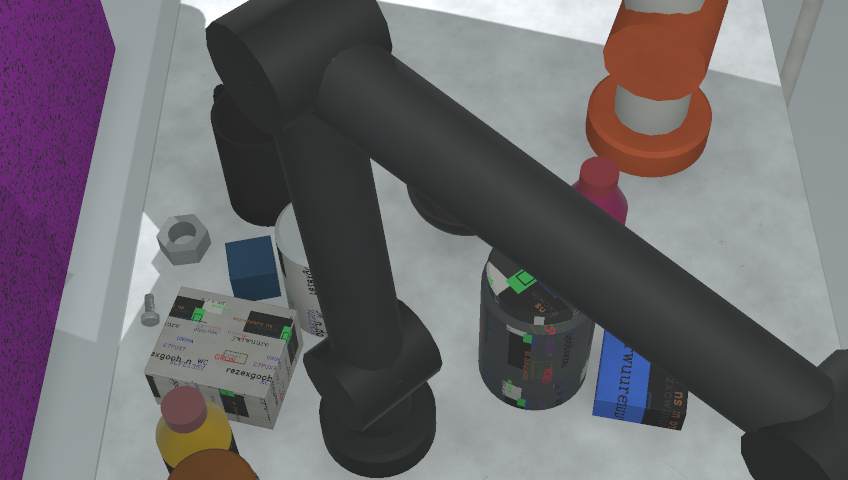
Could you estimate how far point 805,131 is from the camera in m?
2.08

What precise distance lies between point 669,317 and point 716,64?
0.60m

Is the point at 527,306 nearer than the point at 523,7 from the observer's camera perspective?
Yes

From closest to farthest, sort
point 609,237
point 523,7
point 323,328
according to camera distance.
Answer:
point 609,237 < point 323,328 < point 523,7

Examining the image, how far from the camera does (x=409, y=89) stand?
2.085 ft

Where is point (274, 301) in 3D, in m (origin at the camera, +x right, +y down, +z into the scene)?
(-0.127, 0.052, 1.027)

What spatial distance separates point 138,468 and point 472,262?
1.068 ft

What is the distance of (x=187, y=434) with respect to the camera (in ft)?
2.74

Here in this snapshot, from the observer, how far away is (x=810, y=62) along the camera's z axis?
218.0 centimetres

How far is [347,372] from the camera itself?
2.729ft

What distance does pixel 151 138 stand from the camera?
2.10 meters

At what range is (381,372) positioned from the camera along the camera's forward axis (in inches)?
33.03

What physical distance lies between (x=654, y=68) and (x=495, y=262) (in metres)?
0.24

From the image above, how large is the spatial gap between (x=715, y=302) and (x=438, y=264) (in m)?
0.43

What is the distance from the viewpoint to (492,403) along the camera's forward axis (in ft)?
3.17

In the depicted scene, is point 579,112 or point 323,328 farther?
point 579,112

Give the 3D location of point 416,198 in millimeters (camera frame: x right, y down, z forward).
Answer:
(-7, -36, 1061)

